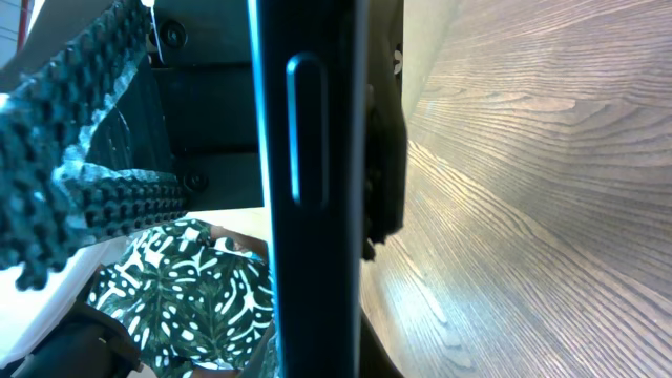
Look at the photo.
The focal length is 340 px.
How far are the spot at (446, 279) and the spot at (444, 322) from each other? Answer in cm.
It's about 5.4cm.
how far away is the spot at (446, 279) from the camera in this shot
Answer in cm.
Its depth is about 43.9cm.
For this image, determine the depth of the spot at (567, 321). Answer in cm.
The depth is 26.5cm.
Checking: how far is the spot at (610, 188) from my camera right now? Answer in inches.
The camera is 10.4in from the spot at (610, 188).
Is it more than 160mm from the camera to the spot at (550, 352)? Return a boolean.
True
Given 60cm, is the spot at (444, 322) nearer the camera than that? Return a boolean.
True
